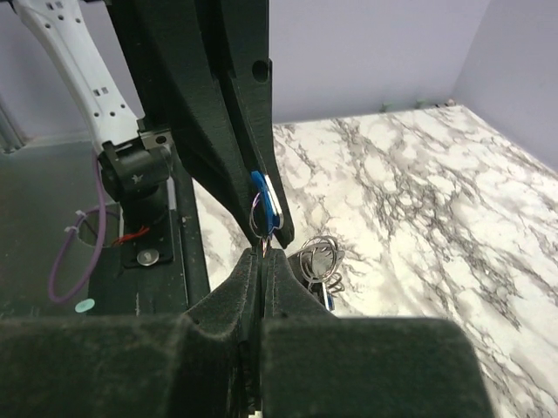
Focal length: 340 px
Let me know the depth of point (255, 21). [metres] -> 0.143 m.
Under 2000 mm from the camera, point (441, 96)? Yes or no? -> Yes.
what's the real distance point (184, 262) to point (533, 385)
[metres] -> 0.465 m.
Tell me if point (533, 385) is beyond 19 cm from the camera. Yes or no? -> Yes.
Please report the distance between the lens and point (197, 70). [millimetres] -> 141 mm.
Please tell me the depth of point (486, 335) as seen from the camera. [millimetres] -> 433 mm.
